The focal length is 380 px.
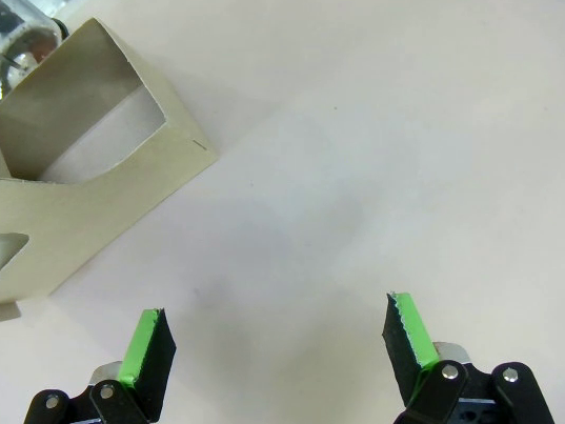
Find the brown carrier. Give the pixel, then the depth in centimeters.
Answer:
(71, 189), 15.7 centimeters

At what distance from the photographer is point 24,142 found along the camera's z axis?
21.1 centimetres

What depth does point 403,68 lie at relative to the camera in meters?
0.236

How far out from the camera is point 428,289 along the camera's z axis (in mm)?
225

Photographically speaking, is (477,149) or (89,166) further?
(89,166)

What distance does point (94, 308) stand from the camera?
9.82 inches

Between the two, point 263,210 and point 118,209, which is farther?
point 263,210

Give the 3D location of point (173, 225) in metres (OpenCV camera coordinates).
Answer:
(-0.073, 0.009, 0.246)

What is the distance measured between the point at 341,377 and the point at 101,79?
244 millimetres

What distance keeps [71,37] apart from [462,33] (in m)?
0.252

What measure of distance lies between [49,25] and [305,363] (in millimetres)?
316

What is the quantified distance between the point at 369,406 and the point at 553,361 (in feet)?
0.459

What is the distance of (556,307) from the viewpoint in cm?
21.3

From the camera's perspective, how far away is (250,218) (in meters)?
0.241

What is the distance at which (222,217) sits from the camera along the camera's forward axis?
0.243 metres

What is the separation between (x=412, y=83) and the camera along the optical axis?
23.5 cm

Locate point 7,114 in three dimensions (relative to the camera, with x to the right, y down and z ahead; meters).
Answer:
(-0.159, -0.057, 0.177)

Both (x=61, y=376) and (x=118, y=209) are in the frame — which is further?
(x=61, y=376)
